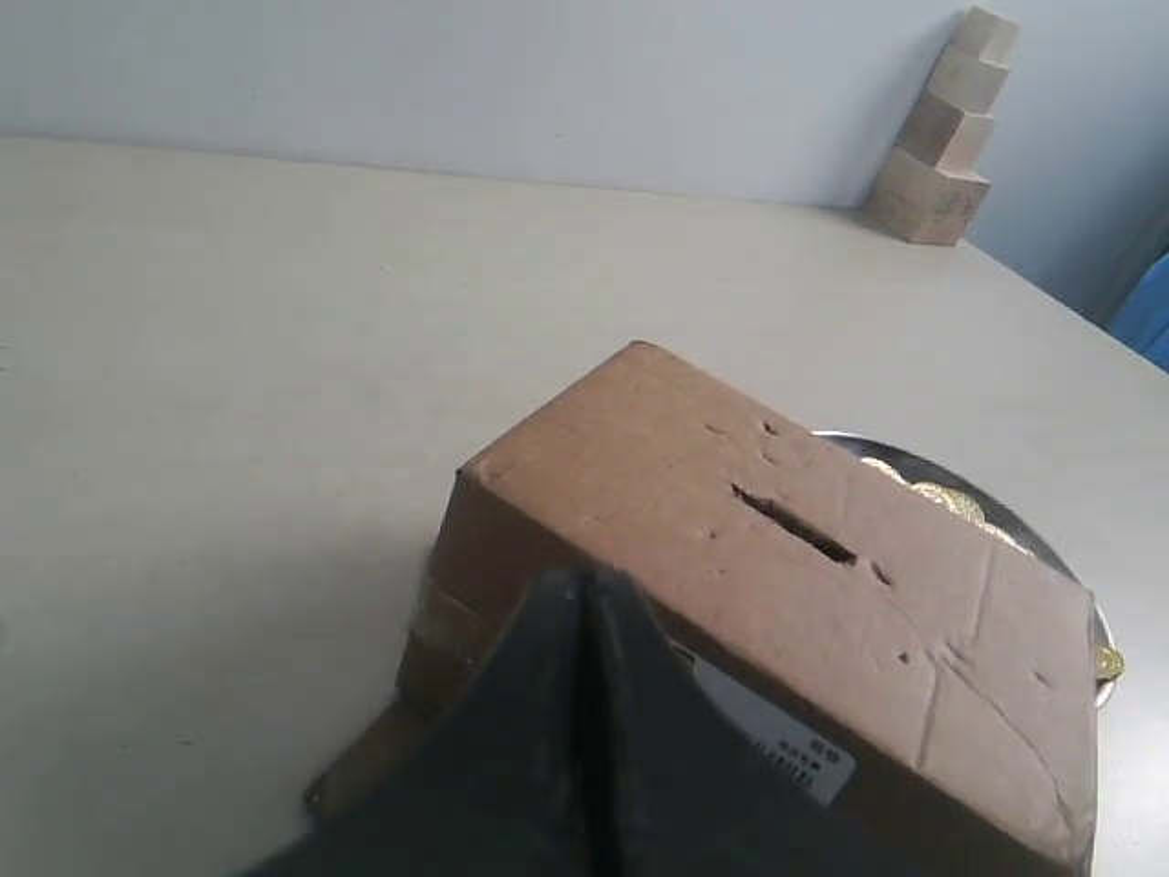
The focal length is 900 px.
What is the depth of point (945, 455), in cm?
61.6
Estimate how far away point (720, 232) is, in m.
0.84
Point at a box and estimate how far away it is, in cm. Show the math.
Position in the image: (906, 658)
Opposite edges: (458, 474), (1094, 729)
Size in the image = √((1094 - 458)² + (729 - 474)²) = 685 px
True size ≈ 20.0 cm
Depth = focal length × true size / size in the image = 900 × 20.0 / 685 = 26.3 cm
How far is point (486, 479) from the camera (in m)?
0.27
